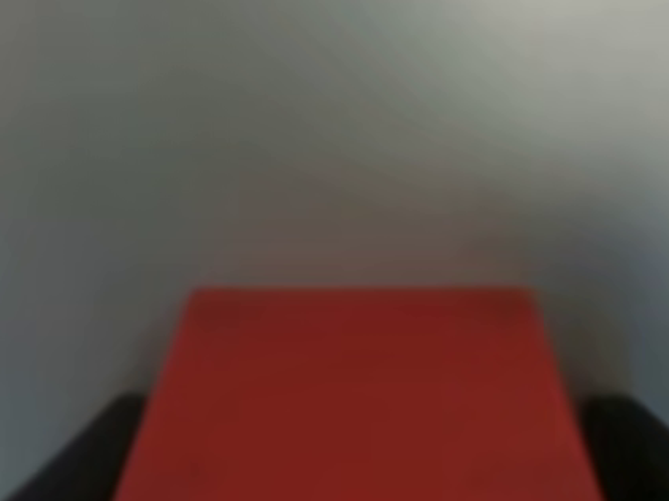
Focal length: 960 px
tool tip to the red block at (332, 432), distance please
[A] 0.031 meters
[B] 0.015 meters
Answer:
A
